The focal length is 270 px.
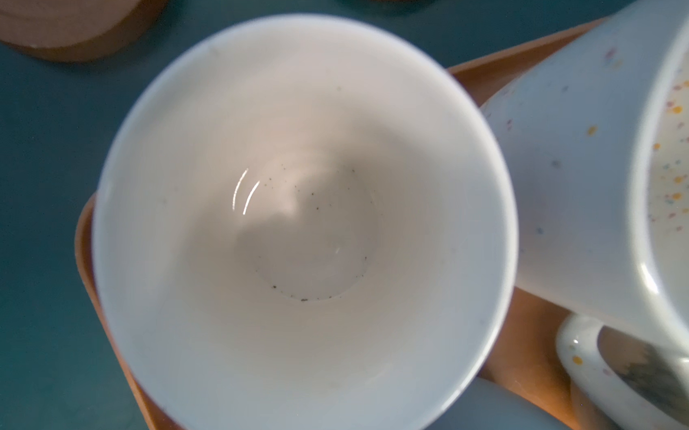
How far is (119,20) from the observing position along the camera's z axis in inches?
4.62

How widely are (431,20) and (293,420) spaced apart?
0.166m

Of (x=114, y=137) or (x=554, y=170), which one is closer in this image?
(x=554, y=170)

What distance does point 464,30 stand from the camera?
14.6cm

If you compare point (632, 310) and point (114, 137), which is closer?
point (632, 310)

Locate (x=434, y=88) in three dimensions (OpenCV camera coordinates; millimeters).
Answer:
(19, -24, 61)

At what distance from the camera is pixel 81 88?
125 millimetres

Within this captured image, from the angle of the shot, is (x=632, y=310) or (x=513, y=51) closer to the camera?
(x=632, y=310)

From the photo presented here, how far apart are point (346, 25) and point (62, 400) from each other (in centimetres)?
20.8

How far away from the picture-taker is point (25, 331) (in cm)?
12.6

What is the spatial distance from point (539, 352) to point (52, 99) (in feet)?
0.912

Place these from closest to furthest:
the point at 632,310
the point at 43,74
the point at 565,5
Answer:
the point at 632,310 < the point at 43,74 < the point at 565,5

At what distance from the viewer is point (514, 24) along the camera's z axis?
5.86 inches

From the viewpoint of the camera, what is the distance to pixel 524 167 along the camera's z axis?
0.078m

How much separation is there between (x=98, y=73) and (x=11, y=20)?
0.030 meters

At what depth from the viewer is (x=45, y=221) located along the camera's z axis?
0.126m

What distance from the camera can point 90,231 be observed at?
12.0cm

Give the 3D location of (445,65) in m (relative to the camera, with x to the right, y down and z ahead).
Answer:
(0.049, -0.068, 0.145)

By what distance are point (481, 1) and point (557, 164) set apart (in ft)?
0.378

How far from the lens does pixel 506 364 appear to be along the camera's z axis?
6.16 inches

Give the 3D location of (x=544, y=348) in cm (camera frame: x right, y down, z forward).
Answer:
(11.6, 7.4, 15.9)

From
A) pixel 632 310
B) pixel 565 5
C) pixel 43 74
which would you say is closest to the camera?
pixel 632 310

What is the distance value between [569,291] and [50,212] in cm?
20.7
